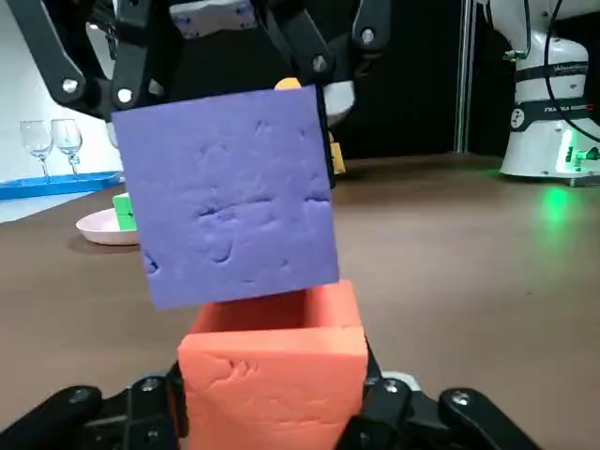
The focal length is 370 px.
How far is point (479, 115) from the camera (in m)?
1.26
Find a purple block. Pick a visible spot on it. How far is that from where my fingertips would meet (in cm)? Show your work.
Where the fingertips would meet: pixel (282, 348), depth ≈ 15.6 cm
Purple block: pixel (228, 182), depth ≈ 8.7 cm
Ahead = object depth - fingertip depth = 8.7 - 15.6 = -6.9 cm
Right of the fingertips ≈ -0.9 cm
Down from the fingertips ≈ -6.2 cm
Straight-line distance = sqrt(ahead^2 + right^2 + down^2) = sqrt((-6.9)^2 + (-0.9)^2 + (-6.2)^2) = 9.3 cm
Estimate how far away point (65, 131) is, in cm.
109.2
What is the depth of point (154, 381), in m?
0.11
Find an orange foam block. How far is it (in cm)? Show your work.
Position in the image: (274, 365)
Opposite edges: (185, 381), (367, 361)
Size in the image = sqrt((367 - 185)^2 + (381 - 361)^2) = 183 px
Actual size ≈ 5.3 cm
Depth = focal length * actual size / size in the image = 370 * 5.3 / 183 = 10.7 cm
